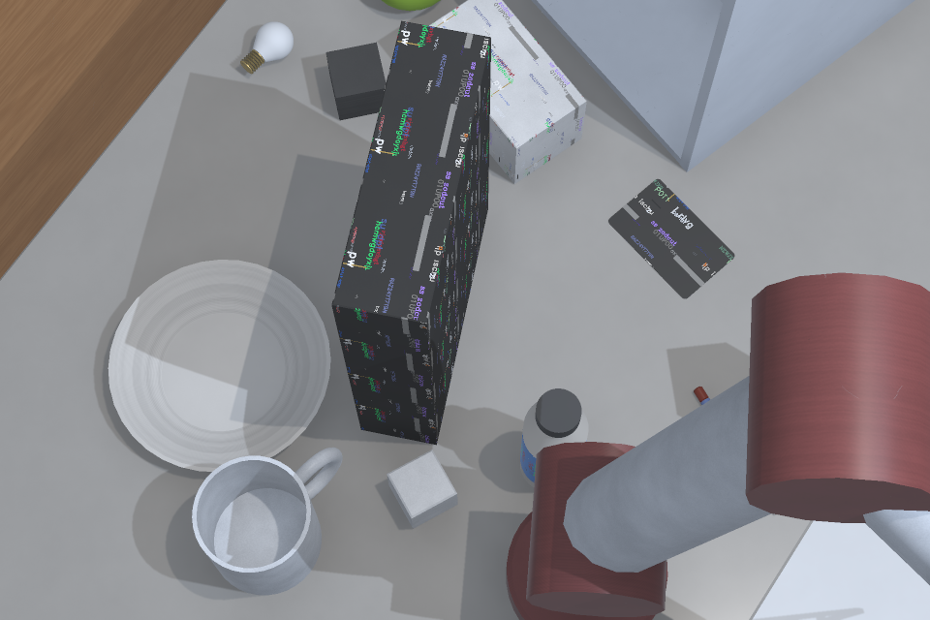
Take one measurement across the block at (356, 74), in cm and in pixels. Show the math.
True span ≈ 5.2 cm
Edge pixels: (351, 48), (364, 114)
Span in pixels = √((364 − 351)² + (114 − 48)²) = 67 px
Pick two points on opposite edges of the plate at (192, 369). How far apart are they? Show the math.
True span ≈ 16.0 cm
Edge pixels: (111, 389), (327, 338)
Span in pixels = √((327 − 111)² + (389 − 338)²) = 222 px
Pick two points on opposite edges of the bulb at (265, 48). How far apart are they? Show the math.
True span ≈ 4.6 cm
Edge pixels: (245, 69), (287, 27)
Span in pixels = √((287 − 245)² + (69 − 27)²) = 59 px
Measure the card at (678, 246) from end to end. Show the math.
True span ≈ 8.5 cm
Edge pixels: (632, 199), (710, 278)
Span in pixels = √((710 − 632)² + (278 − 199)²) = 111 px
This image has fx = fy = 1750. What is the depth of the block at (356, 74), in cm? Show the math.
Depth = focal length × true span / span in pixels = 1750 × 5.2 / 67 = 135.8 cm
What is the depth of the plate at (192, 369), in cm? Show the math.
Depth = focal length × true span / span in pixels = 1750 × 16.0 / 222 = 126.1 cm
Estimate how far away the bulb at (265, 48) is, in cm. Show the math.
Depth = focal length × true span / span in pixels = 1750 × 4.6 / 59 = 136.4 cm
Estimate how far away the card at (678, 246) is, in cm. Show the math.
Depth = focal length × true span / span in pixels = 1750 × 8.5 / 111 = 134.0 cm
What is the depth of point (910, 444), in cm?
74.7
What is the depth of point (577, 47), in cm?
137.6
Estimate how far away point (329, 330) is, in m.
1.306
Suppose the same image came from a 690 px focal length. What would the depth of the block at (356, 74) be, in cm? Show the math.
Depth = focal length × true span / span in pixels = 690 × 5.2 / 67 = 53.6 cm
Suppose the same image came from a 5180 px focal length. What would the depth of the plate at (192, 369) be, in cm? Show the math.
Depth = focal length × true span / span in pixels = 5180 × 16.0 / 222 = 373.3 cm
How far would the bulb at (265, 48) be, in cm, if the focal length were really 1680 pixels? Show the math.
Depth = focal length × true span / span in pixels = 1680 × 4.6 / 59 = 131.0 cm
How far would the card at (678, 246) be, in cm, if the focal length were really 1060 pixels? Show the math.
Depth = focal length × true span / span in pixels = 1060 × 8.5 / 111 = 81.2 cm
